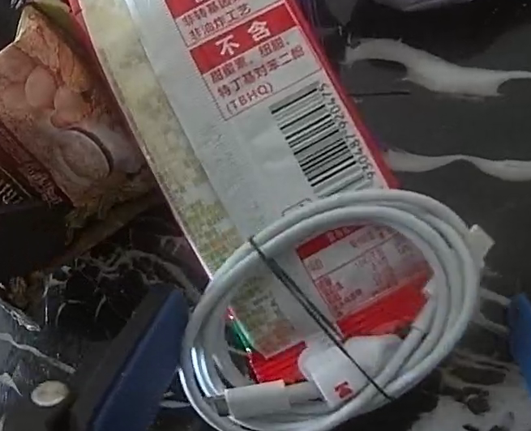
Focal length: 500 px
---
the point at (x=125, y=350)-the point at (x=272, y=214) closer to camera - The point at (x=125, y=350)
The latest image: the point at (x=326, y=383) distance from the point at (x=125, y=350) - 1.9 inches
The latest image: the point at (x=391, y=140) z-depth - 5.6 inches
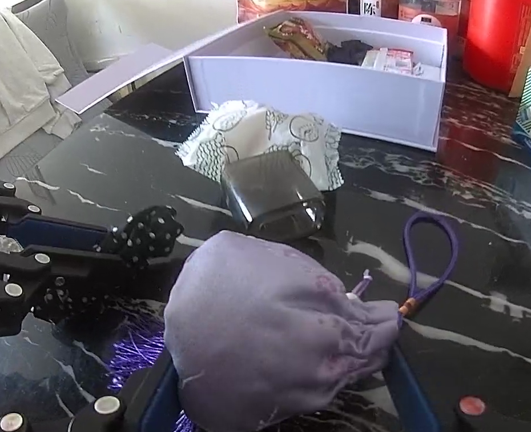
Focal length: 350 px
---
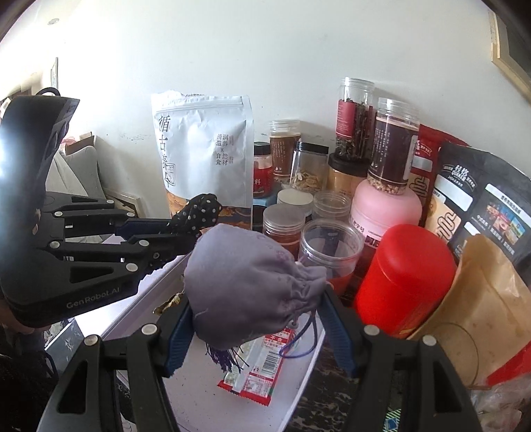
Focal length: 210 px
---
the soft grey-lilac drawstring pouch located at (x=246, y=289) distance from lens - 3.3 inches
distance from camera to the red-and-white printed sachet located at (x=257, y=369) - 7.5 inches
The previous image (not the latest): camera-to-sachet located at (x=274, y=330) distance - 3.4 inches
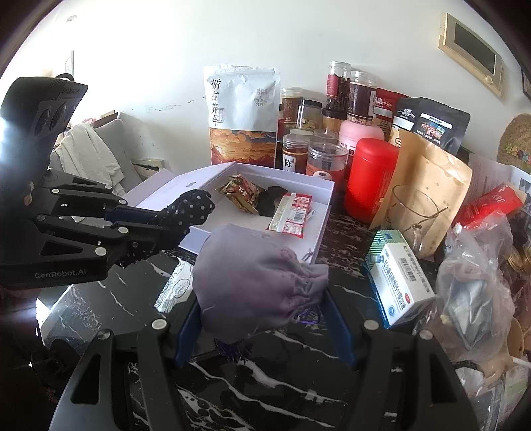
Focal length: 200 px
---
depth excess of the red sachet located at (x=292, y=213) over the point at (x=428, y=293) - 7.2 inches
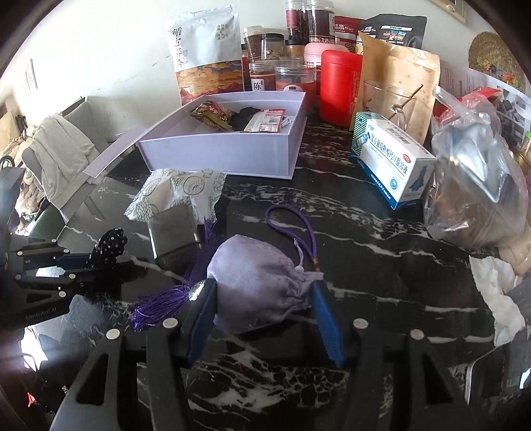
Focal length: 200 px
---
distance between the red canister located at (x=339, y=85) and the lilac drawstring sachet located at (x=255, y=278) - 14.0 inches
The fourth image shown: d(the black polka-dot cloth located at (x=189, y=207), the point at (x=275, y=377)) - 7.6 inches
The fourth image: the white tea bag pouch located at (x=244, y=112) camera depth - 15.0 inches
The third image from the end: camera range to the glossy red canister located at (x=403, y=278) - 6.6 inches
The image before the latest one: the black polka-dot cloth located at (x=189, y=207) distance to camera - 5.7 inches
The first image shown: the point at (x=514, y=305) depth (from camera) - 4.1 inches
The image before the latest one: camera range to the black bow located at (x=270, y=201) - 15.7 inches
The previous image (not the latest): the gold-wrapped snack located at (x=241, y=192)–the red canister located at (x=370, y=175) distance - 9.2 inches
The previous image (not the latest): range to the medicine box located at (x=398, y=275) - 7.9 inches
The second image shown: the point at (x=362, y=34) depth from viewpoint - 16.1 inches
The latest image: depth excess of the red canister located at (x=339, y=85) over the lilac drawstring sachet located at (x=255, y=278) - 6.5 inches
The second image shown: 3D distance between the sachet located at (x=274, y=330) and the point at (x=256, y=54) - 15.4 inches
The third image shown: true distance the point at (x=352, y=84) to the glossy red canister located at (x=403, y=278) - 11.3 inches
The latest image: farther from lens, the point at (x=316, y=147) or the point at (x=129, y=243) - The point at (x=316, y=147)
